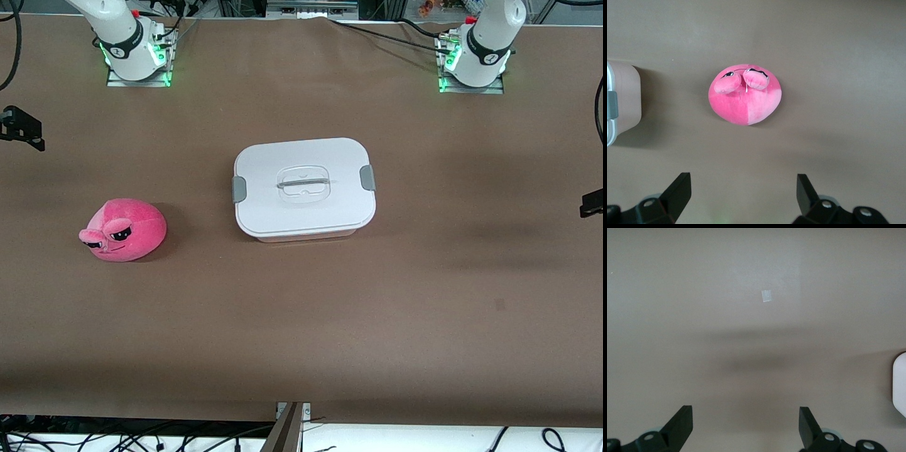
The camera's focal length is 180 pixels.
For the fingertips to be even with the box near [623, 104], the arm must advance 300mm.
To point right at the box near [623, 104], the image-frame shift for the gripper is up.
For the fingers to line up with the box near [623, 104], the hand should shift 326mm to the left.
